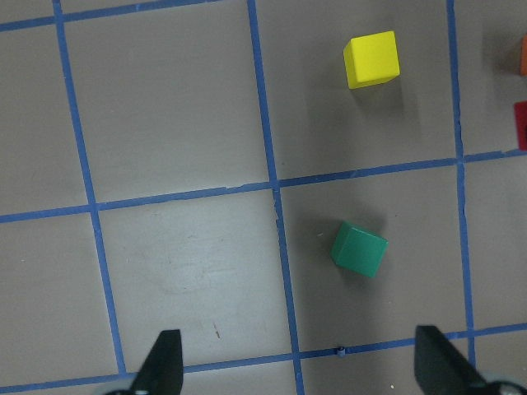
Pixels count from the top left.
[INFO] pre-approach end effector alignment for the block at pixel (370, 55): Right by 10.3 cm; up by 18.7 cm
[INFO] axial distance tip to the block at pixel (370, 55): 29.2 cm
